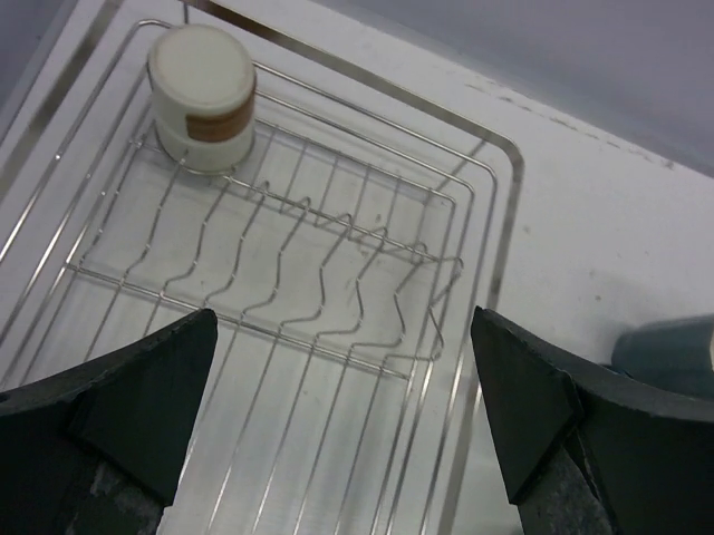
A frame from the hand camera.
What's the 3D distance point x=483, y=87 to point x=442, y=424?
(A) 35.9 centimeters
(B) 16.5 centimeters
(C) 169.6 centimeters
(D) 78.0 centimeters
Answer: (A)
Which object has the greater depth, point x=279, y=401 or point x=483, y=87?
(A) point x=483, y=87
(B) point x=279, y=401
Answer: (A)
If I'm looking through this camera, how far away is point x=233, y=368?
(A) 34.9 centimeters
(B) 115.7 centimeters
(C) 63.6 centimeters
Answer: (A)
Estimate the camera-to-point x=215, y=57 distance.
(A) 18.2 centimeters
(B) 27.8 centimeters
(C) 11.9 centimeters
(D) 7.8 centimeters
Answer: (B)
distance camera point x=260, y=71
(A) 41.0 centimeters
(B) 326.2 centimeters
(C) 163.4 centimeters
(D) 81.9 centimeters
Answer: (A)
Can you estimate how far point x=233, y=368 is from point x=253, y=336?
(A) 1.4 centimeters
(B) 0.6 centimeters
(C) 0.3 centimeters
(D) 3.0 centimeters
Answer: (D)
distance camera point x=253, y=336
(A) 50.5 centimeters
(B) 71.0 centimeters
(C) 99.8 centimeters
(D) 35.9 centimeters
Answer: (D)
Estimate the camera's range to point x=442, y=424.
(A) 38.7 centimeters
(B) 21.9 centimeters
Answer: (A)
